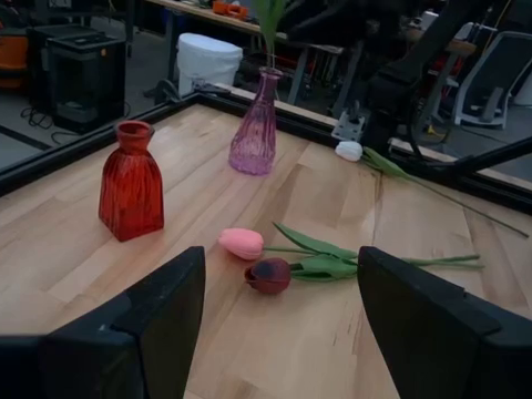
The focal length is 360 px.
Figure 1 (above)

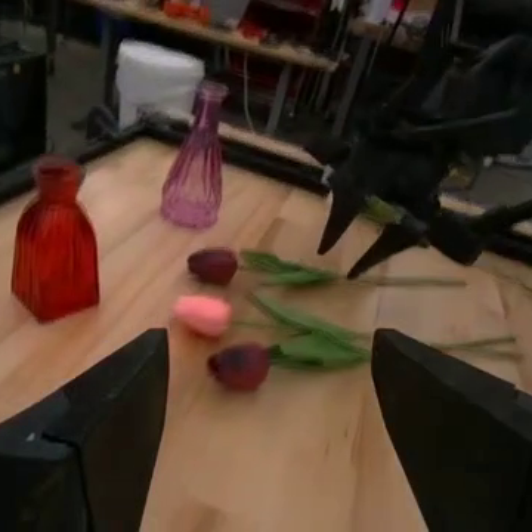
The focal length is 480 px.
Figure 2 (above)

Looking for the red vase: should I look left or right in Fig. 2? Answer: left
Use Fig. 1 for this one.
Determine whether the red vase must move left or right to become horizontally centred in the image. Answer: right
